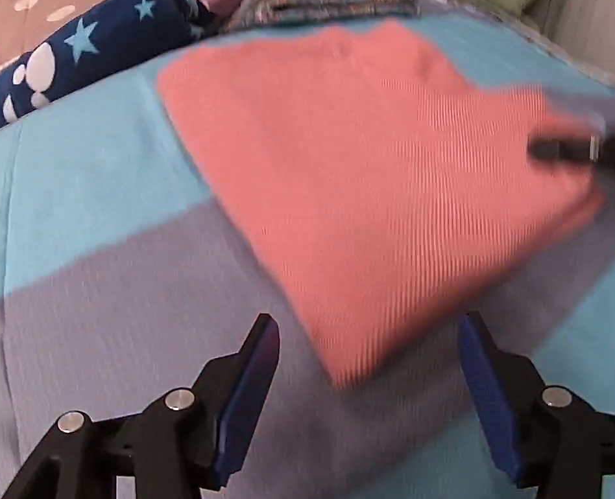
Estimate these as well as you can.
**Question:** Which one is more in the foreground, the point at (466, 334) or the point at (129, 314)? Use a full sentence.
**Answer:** Of the point at (466, 334) and the point at (129, 314), the one in front from the camera's view is the point at (466, 334).

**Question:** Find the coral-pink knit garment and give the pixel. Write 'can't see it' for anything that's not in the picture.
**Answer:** (376, 188)

